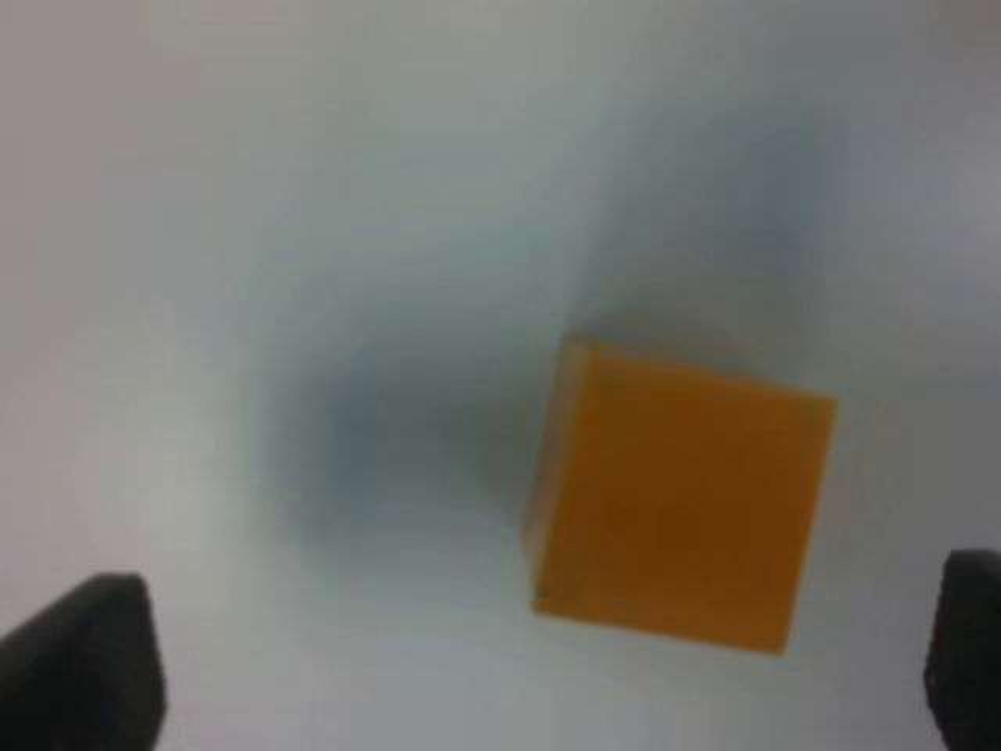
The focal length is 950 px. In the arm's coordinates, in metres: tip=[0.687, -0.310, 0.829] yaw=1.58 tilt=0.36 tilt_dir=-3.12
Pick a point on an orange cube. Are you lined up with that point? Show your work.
Orange cube: at (682, 503)
Where the gripper would land: (506, 514)
Gap right in the picture ≈ 0.025 m
Gap up in the picture ≈ 0.010 m
Picture right, in the arm's axes = (cos(yaw), sin(yaw)) = (cos(1.58), sin(1.58)) = (-0.009, 1.000)
Picture up, in the arm's axes = (-sin(yaw), cos(yaw)) = (-1.000, -0.009)
Move = gap right × picture right + gap up × picture up = 0.025 × (-0.009, 1.000) + 0.010 × (-1.000, -0.009) = (-0.010, 0.025) m
Goal = tip + move = (0.687, -0.310) + (-0.010, 0.025) = (0.677, -0.285) m
Distance to move = √((-0.010)² + 0.025²) = 0.027 m
Lined up (within 0.02 m)? 0.027 ≥ 0.02, so no
